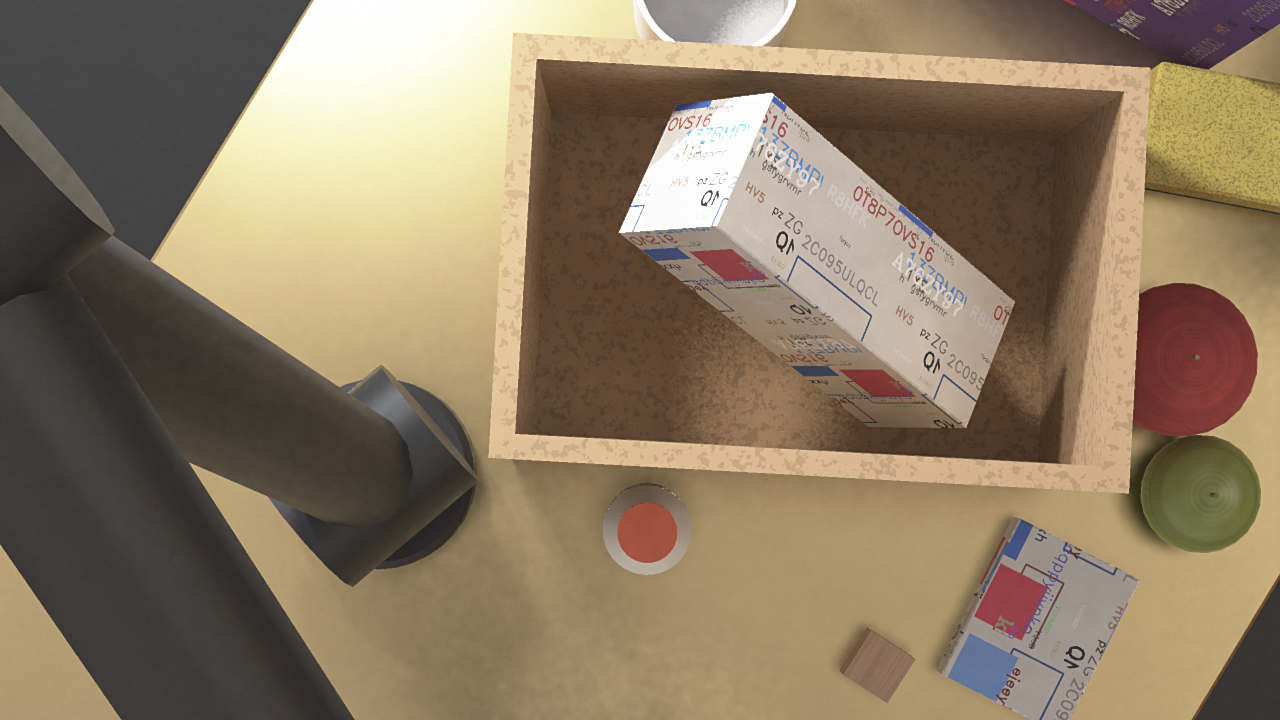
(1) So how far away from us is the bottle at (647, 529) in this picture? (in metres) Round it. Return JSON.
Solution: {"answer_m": 1.4}
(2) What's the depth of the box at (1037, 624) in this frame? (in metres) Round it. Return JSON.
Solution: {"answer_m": 1.5}
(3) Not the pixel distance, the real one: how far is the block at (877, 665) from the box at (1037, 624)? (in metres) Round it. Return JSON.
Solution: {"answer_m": 0.1}
